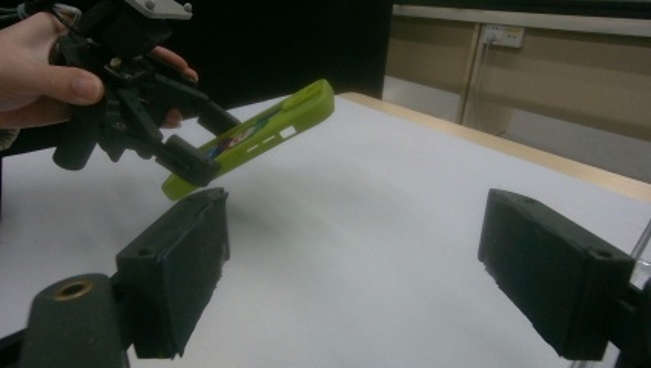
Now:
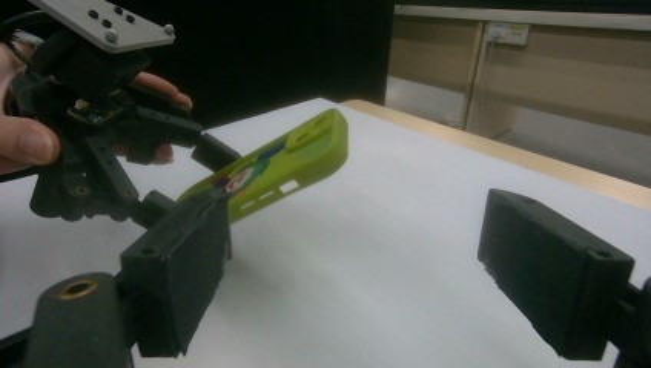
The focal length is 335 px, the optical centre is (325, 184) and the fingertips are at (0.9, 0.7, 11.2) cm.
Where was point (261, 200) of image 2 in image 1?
[264, 143]
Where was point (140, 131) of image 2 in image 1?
[156, 94]
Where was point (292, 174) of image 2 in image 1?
[290, 121]
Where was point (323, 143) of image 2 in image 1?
[314, 100]
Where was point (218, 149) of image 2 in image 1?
[222, 115]
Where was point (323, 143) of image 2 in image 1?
[314, 100]
